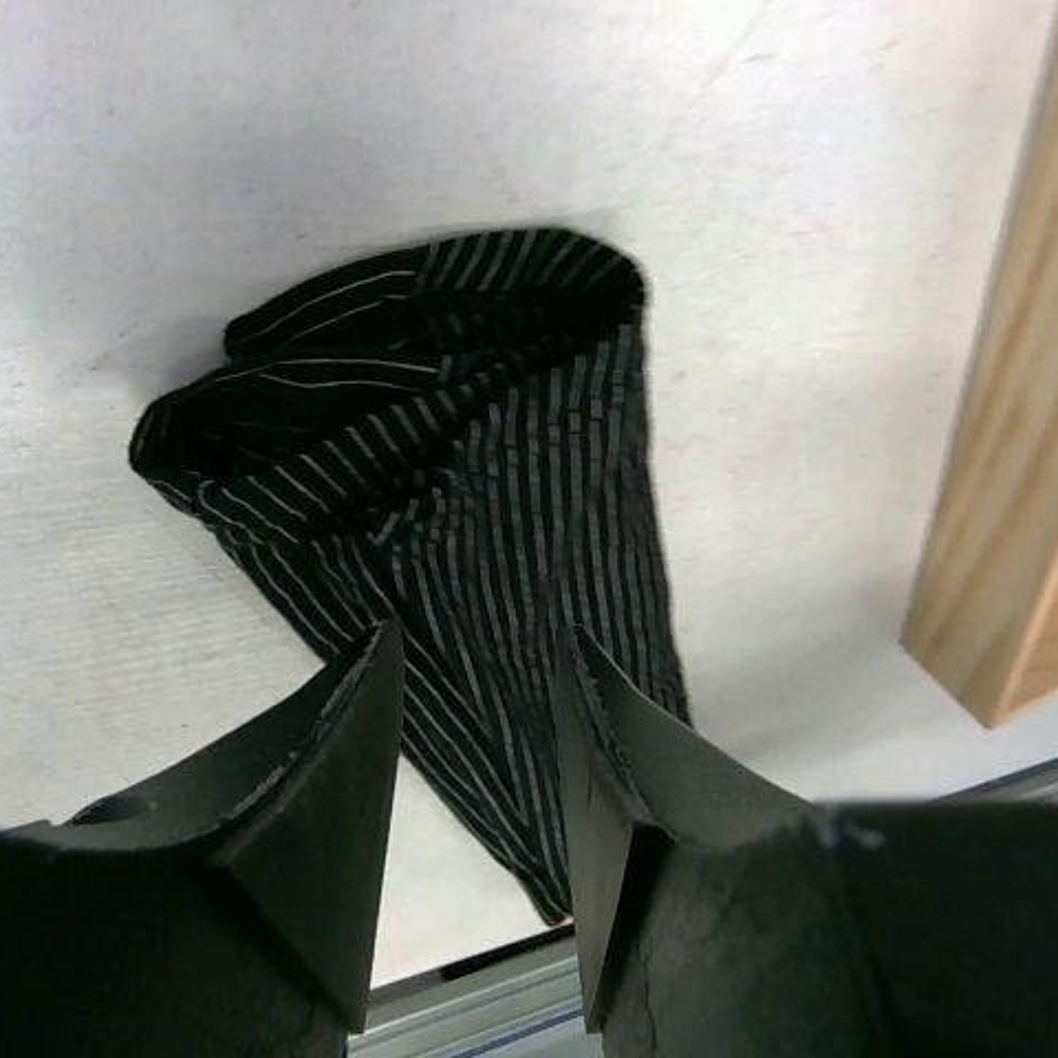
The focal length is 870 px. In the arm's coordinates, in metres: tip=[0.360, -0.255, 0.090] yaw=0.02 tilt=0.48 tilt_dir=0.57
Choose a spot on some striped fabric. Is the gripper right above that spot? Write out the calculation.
Striped fabric: pixel (415, 450)
Spot straight below the gripper: (378, 457)
Gap right in the picture ≈ 0.009 m
Gap up in the picture ≈ 0.000 m
Picture right, in the arm's axes = (cos(yaw), sin(yaw)) = (cos(0.02), sin(0.02)) = (1.000, 0.020)
Picture up, in the arm's axes = (-sin(yaw), cos(yaw)) = (-0.020, 1.000)
Move = gap right × picture right + gap up × picture up = 0.009 × (1.000, 0.020) + 0.000 × (-0.020, 1.000) = (0.009, 0.000) m
New position = tip + move = (0.360, -0.255) + (0.009, 0.000) = (0.369, -0.255) m
Distance to move = √(0.009² + 0.000²) = 0.009 m
Lined up (within 0.02 m)? 0.009 < 0.02, so yes
